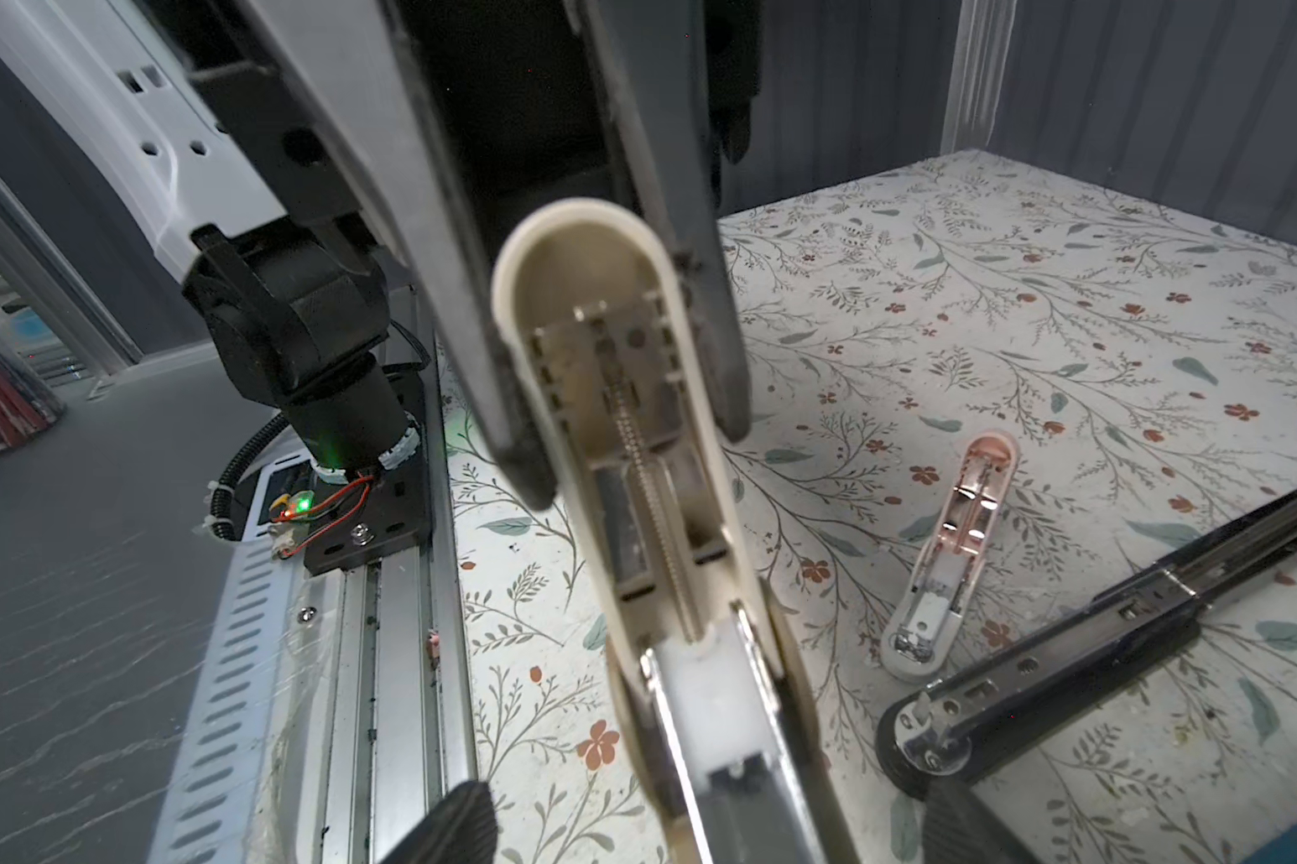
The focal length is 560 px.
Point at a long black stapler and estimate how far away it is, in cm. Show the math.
Pixel: (1156, 611)
Edges: (1125, 579), (1168, 657)
Size in the image = sqrt((1168 - 1125)^2 + (657 - 579)^2) = 89 px
True size ≈ 3.9 cm
Distance = focal length * true size / size in the image = 560 * 3.9 / 89 = 24.5 cm
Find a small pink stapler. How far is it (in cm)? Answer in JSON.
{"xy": [950, 559], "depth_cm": 26.5}
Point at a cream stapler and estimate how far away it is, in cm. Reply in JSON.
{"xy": [623, 487], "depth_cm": 7.8}
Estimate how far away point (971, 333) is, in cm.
43.9
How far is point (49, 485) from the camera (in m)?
0.43
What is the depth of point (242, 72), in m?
0.10
